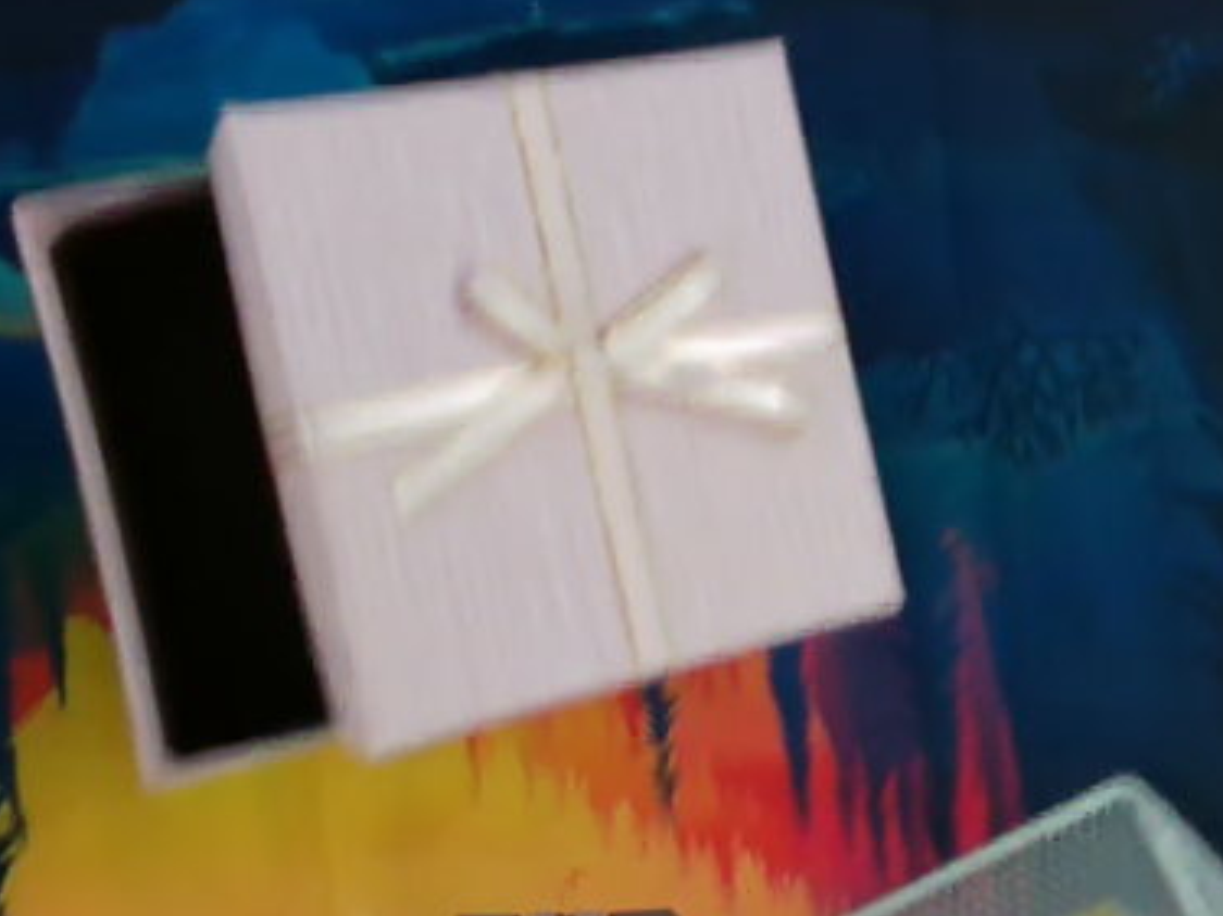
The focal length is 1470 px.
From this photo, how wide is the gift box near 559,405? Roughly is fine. Best guess: 15 cm.
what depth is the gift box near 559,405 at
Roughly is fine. About 36 cm from the camera.
